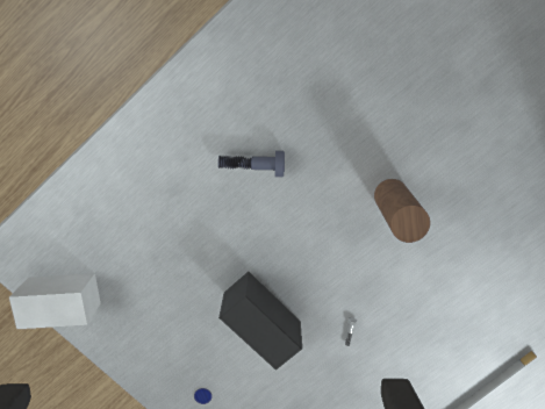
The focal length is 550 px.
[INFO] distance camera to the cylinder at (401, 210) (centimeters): 41.2
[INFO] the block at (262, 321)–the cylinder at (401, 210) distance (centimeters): 15.4
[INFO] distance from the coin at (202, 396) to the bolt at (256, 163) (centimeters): 25.1
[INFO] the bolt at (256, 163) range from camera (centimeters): 46.1
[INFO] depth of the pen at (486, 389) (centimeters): 54.1
